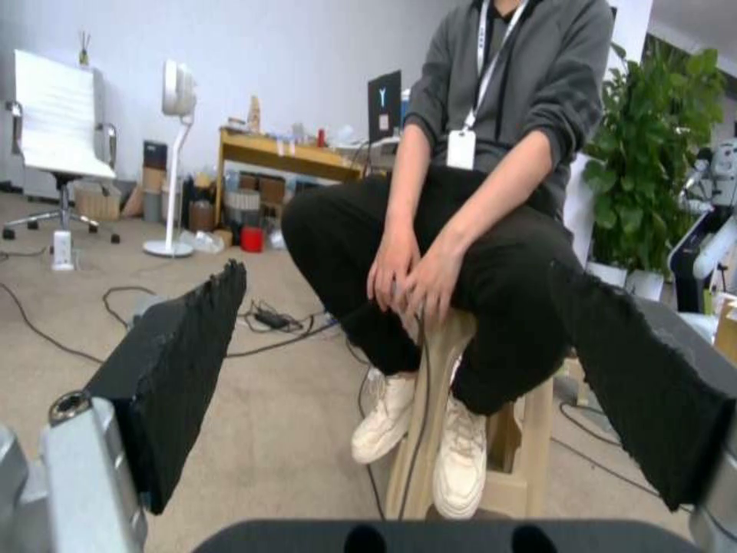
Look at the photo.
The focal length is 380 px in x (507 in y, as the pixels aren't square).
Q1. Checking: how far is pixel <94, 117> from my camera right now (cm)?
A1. 273.6 cm.

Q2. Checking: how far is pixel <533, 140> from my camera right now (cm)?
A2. 72.1 cm.

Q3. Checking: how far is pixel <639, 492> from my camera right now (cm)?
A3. 117.0 cm.

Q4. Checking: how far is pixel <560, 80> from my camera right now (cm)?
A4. 75.5 cm.

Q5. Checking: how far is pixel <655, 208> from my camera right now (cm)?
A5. 293.1 cm.

